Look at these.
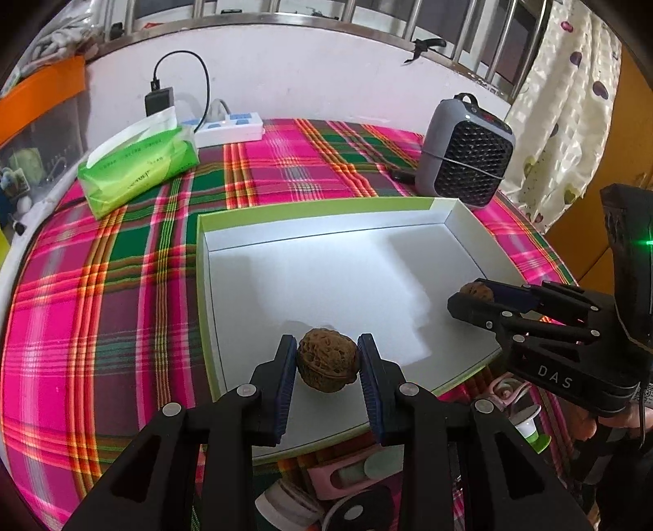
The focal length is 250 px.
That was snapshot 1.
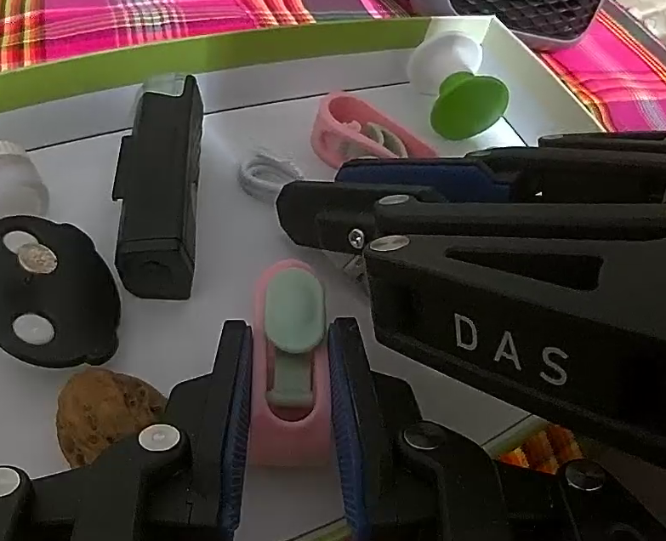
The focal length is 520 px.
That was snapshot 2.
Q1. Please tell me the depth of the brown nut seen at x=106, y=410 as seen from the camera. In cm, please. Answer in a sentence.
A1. It's roughly 9.7 centimeters from the lens.

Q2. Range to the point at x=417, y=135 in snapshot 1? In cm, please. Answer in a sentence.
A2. I'd say 48.6 centimeters.

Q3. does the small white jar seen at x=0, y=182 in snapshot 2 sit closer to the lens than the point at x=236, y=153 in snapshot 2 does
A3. Yes.

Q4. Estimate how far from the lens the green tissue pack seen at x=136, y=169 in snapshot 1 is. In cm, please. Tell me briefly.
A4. Estimated at 18.8 centimeters.

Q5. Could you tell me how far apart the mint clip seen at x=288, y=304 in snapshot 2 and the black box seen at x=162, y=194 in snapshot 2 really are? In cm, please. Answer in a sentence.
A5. It comes to 4.5 centimeters.

